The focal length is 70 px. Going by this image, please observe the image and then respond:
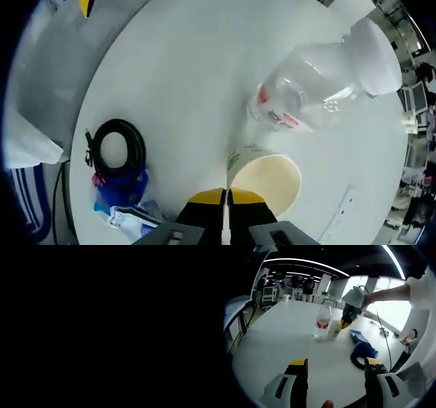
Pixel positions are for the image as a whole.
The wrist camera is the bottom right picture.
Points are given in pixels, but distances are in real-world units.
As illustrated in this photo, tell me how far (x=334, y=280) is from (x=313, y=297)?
3789mm

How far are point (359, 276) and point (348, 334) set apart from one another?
4.201 meters

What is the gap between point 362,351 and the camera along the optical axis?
321 millimetres

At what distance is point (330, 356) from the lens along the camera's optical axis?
0.864 feet

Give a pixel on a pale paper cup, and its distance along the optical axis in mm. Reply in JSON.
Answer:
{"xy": [334, 331], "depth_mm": 342}

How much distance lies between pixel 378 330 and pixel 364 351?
80.3 cm

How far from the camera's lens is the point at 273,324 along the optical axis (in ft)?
0.944

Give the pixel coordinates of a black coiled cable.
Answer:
(356, 361)

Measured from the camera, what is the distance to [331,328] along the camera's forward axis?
34.2 cm

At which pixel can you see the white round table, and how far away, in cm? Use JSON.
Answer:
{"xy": [275, 336], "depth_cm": 23.2}

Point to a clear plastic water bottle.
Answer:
(323, 324)

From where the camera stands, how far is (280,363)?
6.04 inches

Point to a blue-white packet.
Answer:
[358,336]

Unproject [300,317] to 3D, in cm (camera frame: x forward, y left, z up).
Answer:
(47.0, 24.0, 8.0)

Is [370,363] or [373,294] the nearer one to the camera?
[370,363]

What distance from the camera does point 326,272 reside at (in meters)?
4.134

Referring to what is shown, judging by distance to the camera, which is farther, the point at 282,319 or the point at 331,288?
the point at 331,288

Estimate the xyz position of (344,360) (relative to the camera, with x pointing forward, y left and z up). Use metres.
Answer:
(0.265, -0.043, -0.126)

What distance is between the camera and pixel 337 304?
11.205 feet

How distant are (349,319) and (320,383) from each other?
270 mm

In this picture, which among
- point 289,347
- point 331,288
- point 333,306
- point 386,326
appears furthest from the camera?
point 331,288

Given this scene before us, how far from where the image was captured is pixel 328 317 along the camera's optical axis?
0.288 meters
